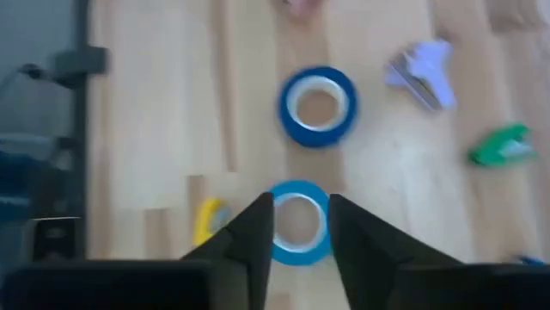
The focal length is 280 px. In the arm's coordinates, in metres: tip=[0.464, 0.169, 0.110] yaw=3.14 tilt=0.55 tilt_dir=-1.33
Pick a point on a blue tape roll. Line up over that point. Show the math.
Blue tape roll: at (300, 220)
Going straight down, the gripper lands at: (310, 204)
Gap right in the image ≈ -0.009 m
Gap up in the image ≈ -0.013 m
Image right, in the arm's axes = (cos(yaw), sin(yaw)) = (cos(3.14), sin(3.14)) = (-1.000, 0.002)
Image up, in the arm's axes = (-sin(yaw), cos(yaw)) = (-0.002, -1.000)
Move = gap right × image right + gap up × image up = -0.009 × (-1.000, 0.002) + (-0.013) × (-0.002, -1.000) = (0.009, 0.013) m
Goal = tip + move = (0.464, 0.169) + (0.009, 0.013) = (0.473, 0.182) m
Length of the move = √(0.009² + 0.013²) = 0.016 m
Lined up to begin with (within 0.02 m)? 0.016 < 0.02, so yes
